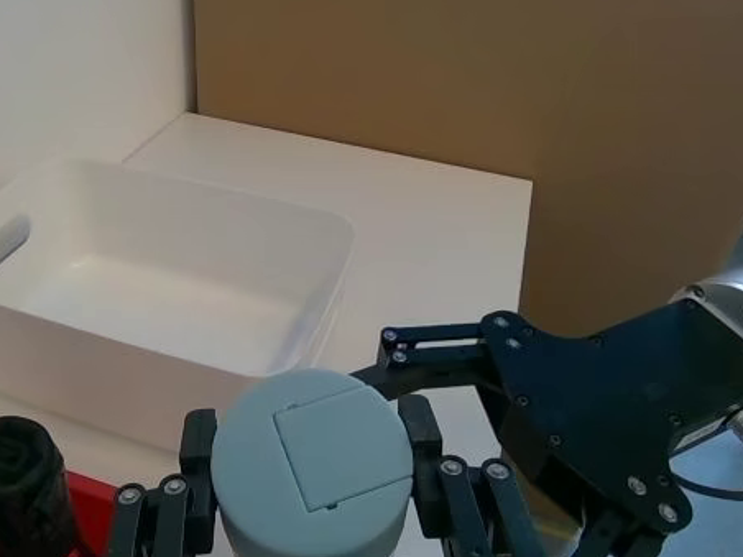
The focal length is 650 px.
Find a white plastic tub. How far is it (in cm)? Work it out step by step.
Location: (117, 298)
Opposite edges: (93, 425), (150, 175)
Span in the image = sqrt((150 - 93)^2 + (425 - 175)^2) = 256 px
Physical span ≈ 22.1 cm
Distance = focal length * physical span / span in the image = 650 * 22.1 / 256 = 56.1 cm
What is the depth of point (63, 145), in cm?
70.4
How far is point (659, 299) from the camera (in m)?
0.835
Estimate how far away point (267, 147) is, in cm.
86.7
